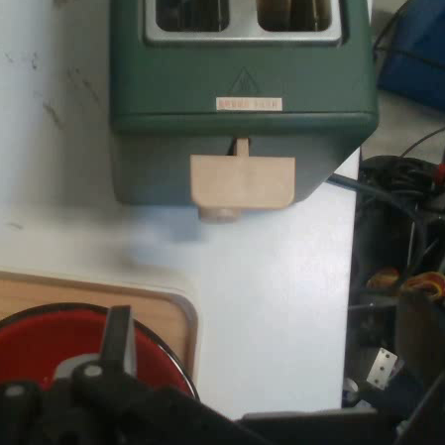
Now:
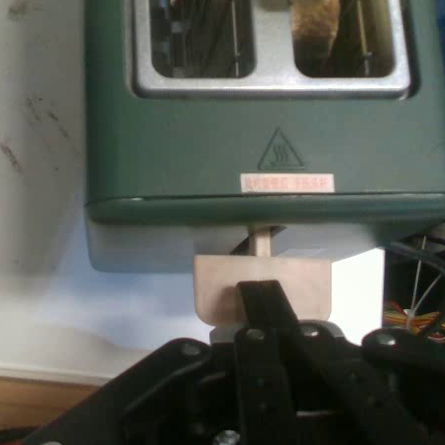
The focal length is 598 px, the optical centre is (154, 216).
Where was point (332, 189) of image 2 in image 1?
[280, 109]
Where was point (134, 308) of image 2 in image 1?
[150, 235]
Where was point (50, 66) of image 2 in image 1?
[85, 44]
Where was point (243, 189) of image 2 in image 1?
[217, 108]
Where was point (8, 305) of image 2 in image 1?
[51, 231]
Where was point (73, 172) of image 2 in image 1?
[103, 128]
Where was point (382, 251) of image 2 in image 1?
[355, 192]
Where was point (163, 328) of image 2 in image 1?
[176, 251]
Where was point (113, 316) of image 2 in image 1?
[133, 241]
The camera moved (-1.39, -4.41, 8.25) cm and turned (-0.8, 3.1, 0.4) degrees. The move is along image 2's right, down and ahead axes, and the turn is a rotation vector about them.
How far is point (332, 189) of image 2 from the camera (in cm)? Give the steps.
In image 1: (280, 109)
Lens distortion: small
Without the rotation = (280, 109) rotated by (0.8, -3.1, -0.4) degrees = (246, 101)
Disparity in y = 101 - 189 = -88 px
Pixels from centre = 101 - 216 = -115 px
Depth = (focal length * move down - pixels from centre * move ahead) / disparity = (598 * (-4.41) - (-115) * 8.25) / (-88) = (-2637.18 - (-948.75)) / (-88) = -1688.43 / (-88) = 19.2 cm
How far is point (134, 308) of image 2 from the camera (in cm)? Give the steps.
In image 1: (150, 235)
Lens distortion: small
Without the rotation = (150, 235) rotated by (0.8, -3.1, -0.4) degrees = (118, 227)
Disparity in y = 227 - 308 = -81 px
Pixels from centre = 227 - 216 = 11 px
Depth = (focal length * move down - pixels from centre * move ahead) / disparity = (598 * (-4.41) - 11 * 8.25) / (-81) = (-2637.18 - 90.75) / (-81) = -2727.93 / (-81) = 33.7 cm
